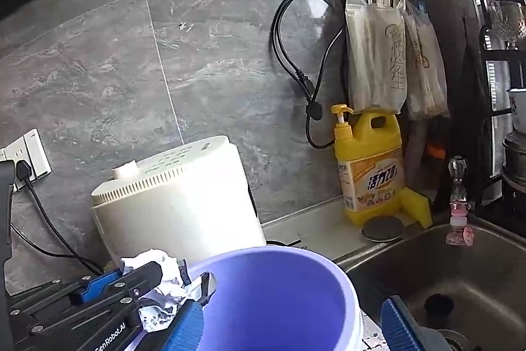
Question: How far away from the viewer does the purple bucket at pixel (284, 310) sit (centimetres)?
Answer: 30.3 cm.

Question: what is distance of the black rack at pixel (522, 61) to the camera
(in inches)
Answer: 14.2 in.

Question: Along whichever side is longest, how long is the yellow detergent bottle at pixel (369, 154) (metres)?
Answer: 0.207 m.

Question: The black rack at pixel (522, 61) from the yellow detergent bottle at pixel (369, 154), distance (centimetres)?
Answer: 35.8 cm.

